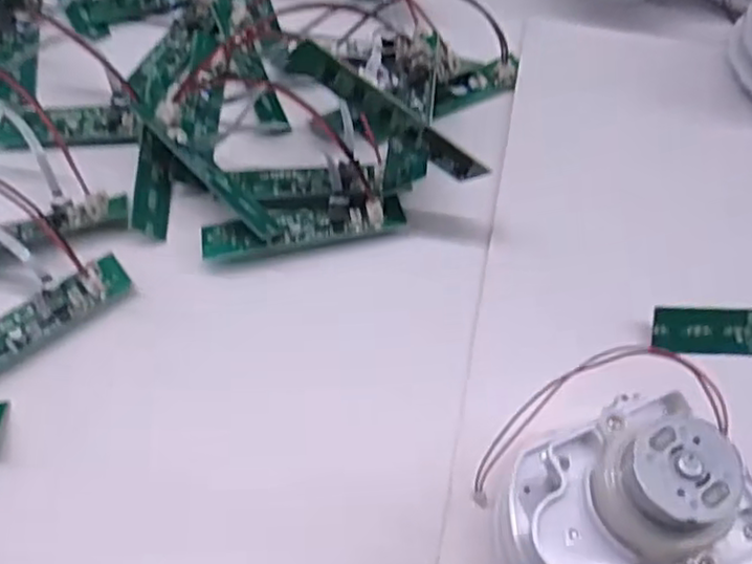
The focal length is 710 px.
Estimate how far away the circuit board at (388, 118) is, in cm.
25.1
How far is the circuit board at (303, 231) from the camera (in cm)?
28.6
